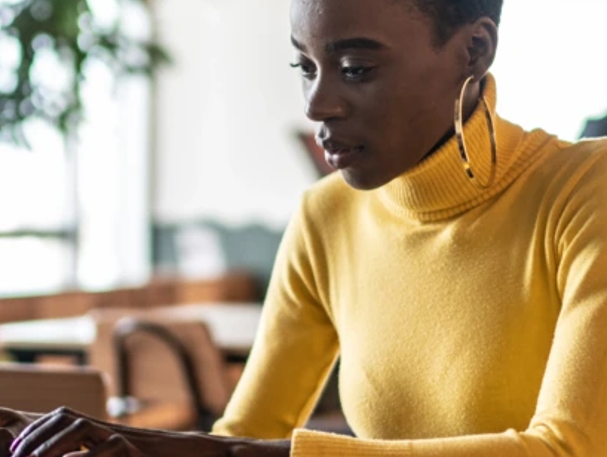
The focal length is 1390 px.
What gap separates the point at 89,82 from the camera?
5718 millimetres

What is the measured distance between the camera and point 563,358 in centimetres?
130

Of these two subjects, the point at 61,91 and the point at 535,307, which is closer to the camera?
the point at 535,307

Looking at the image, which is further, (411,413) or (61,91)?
(61,91)

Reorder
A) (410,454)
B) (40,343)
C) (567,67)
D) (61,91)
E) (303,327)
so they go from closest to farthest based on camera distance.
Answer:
(410,454)
(303,327)
(40,343)
(61,91)
(567,67)

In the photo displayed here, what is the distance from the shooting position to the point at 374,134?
57.4 inches

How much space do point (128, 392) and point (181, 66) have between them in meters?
4.18

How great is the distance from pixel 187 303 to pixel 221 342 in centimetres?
322

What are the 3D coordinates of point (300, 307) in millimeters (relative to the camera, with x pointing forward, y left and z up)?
(1734, 4, -98)

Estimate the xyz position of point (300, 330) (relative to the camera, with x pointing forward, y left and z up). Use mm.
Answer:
(1729, 4, -125)

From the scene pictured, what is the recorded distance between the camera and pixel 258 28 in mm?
7686

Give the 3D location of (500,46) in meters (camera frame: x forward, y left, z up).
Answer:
(1.57, -0.22, 0.21)

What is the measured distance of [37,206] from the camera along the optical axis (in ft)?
22.7

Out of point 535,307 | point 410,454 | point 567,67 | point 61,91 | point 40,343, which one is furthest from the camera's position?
point 567,67

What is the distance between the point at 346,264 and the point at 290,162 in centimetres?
594

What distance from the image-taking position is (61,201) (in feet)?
23.4

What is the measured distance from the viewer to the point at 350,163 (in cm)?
147

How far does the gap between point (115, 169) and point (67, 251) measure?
29.9 inches

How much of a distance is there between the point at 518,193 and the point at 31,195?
5578 millimetres

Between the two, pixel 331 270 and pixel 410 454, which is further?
pixel 331 270

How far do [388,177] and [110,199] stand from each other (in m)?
6.38

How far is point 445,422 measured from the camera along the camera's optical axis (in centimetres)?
151

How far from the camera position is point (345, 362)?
1.64 metres
